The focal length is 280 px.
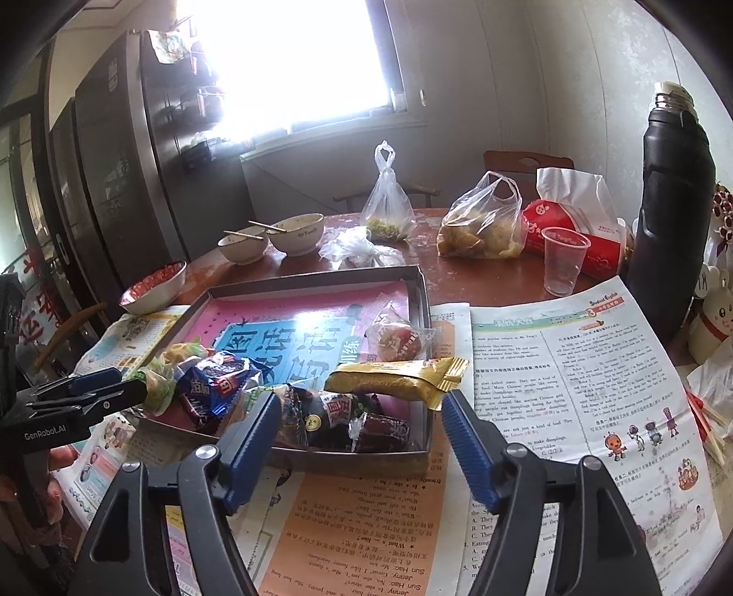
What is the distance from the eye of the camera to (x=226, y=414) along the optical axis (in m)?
0.188

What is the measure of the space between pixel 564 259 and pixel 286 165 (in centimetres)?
131.8

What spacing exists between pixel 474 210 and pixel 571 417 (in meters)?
0.326

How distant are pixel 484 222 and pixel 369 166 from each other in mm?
1001

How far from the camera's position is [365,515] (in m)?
0.147

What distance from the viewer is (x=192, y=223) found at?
903 mm

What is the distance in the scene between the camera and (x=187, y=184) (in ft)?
2.748

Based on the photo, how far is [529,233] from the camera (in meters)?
0.367

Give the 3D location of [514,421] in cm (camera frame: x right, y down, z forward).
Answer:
(11.4, 7.6, 18.1)

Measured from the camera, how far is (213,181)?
3.248ft

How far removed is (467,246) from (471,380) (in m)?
0.240

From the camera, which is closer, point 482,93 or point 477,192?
point 477,192

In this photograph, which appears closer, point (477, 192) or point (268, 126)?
point (477, 192)

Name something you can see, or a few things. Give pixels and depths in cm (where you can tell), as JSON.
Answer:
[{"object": "plastic cup", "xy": [562, 266], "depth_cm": 27.6}, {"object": "red tissue pack", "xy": [604, 251]}, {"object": "tall black flask", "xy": [674, 206]}, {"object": "gold wrapped bar", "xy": [394, 378], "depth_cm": 16.7}]

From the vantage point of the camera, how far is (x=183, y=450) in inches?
7.72

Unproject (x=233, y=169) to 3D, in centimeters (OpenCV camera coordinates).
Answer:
(-62.8, -73.2, 111.4)

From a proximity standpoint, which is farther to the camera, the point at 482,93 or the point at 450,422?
the point at 482,93

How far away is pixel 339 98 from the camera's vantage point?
104.3cm
